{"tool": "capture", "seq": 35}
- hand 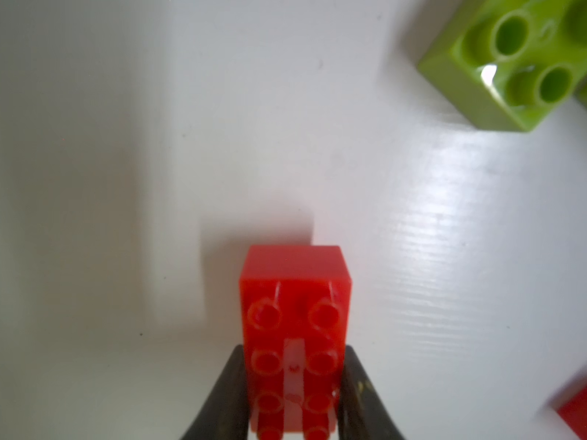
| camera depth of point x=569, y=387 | 12.1 centimeters |
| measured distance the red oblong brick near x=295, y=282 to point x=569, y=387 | 15.8 centimeters |
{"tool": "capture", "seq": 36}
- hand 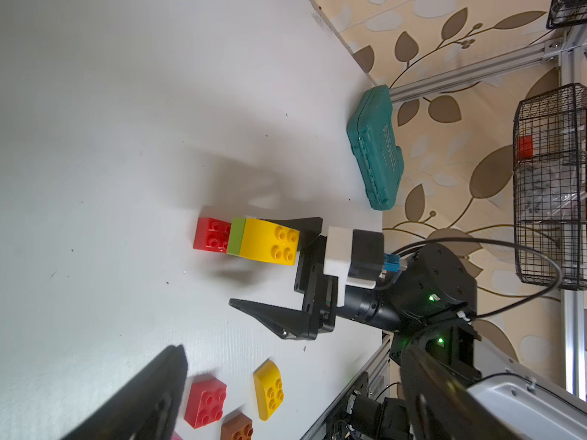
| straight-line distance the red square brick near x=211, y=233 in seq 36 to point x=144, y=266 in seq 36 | 6.6 centimeters |
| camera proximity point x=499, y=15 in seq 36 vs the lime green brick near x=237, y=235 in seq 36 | the lime green brick near x=237, y=235 in seq 36 |
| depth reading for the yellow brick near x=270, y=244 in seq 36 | 21.9 centimeters |
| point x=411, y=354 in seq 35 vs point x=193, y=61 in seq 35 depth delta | 3.8 centimeters |
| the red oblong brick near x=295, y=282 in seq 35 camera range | 6.7 centimeters |
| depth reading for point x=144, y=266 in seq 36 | 22.0 centimeters |
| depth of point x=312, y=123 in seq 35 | 8.4 centimeters |
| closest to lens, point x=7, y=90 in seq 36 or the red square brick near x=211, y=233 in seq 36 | point x=7, y=90 in seq 36 |
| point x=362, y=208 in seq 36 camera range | 62.0 centimeters |
